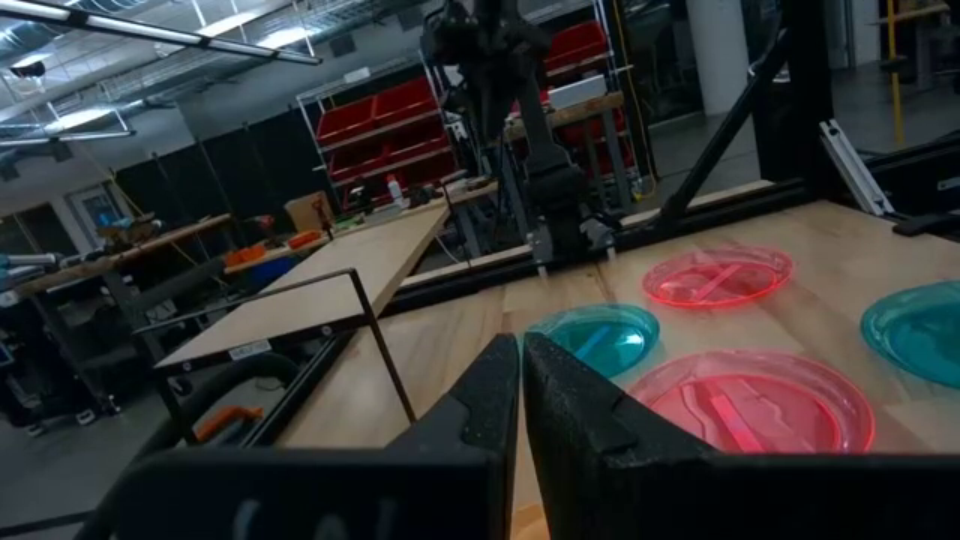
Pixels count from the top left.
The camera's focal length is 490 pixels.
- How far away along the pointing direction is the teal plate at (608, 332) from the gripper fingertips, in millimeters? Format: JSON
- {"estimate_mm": 371}
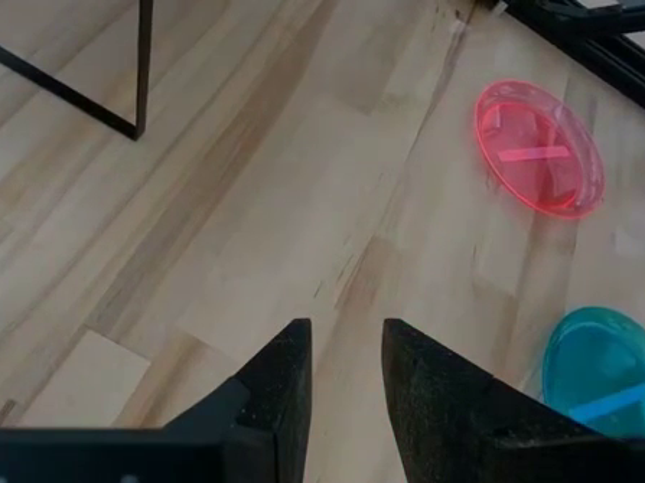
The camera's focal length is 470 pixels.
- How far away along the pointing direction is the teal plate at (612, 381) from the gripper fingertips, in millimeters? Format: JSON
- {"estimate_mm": 243}
